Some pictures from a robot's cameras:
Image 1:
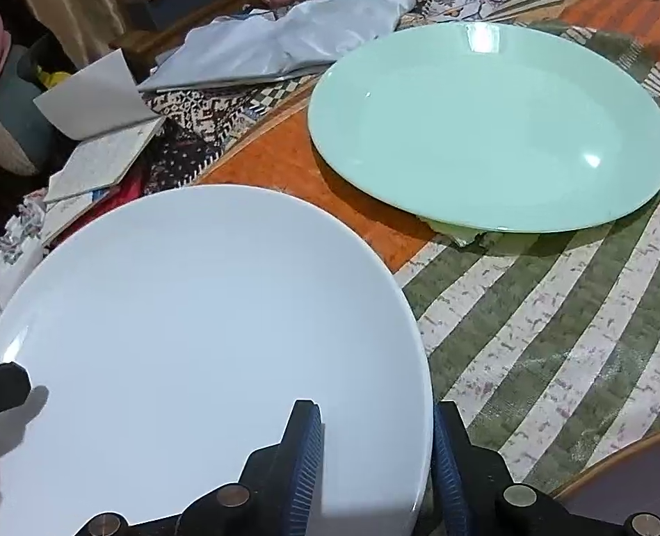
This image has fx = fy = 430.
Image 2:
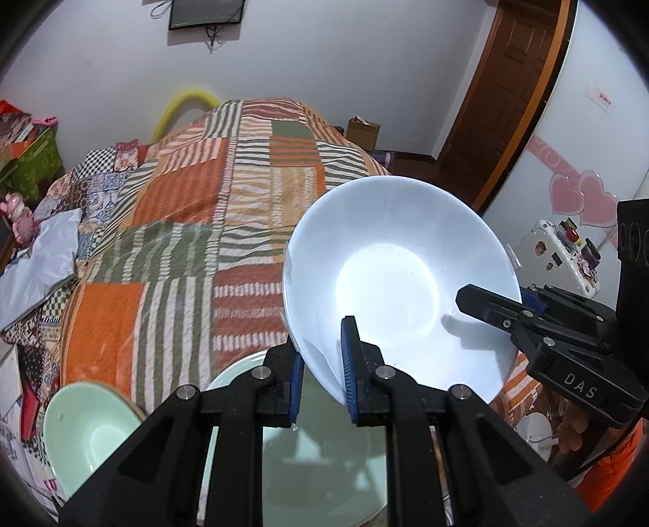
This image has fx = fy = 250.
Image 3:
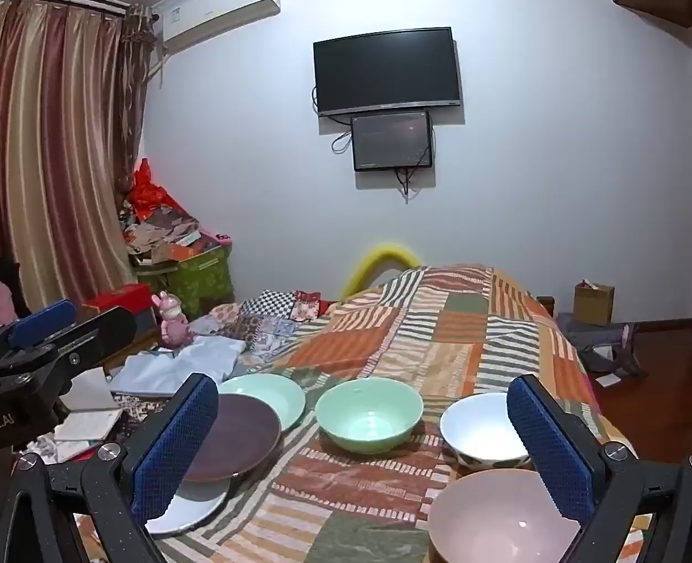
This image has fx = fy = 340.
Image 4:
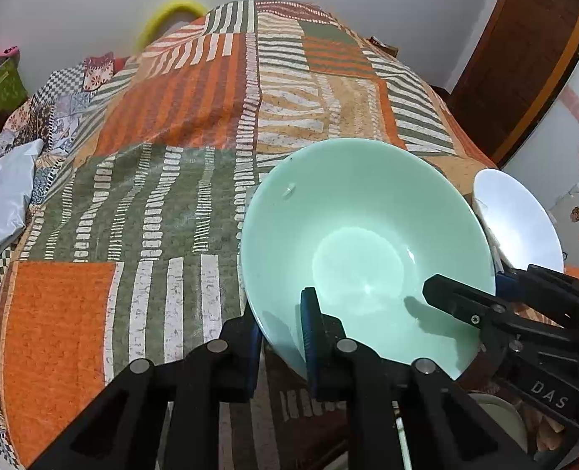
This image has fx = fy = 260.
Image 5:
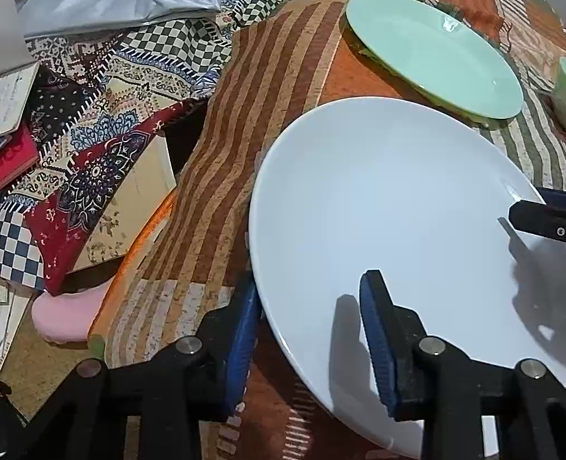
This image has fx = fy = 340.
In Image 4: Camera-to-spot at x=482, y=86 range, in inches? Close to 52.7 in.
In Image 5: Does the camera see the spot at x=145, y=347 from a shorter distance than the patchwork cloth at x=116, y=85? Yes.
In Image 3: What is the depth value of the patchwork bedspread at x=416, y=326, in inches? Estimated at 30.0 in.
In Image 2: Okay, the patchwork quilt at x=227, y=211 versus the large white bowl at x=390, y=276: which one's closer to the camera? Closer: the large white bowl
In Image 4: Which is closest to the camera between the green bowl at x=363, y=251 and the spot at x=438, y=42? The green bowl at x=363, y=251, it seems.
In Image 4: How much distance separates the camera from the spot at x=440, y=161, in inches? Estimated at 10.4 in.
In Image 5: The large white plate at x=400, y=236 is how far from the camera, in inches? That's 6.1 in.
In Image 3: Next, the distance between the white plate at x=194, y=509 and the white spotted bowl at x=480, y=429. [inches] roughly 15.2 in
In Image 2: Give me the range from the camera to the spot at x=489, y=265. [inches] Close to 5.6 in.
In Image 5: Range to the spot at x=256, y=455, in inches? It's about 4.4 in away.
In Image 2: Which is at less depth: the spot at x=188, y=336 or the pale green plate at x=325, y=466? The pale green plate at x=325, y=466 is nearer the lens.
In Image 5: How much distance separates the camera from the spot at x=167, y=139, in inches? It's roughly 13.2 in from the lens.
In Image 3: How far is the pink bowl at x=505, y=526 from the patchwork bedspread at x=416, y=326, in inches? 20.9 in
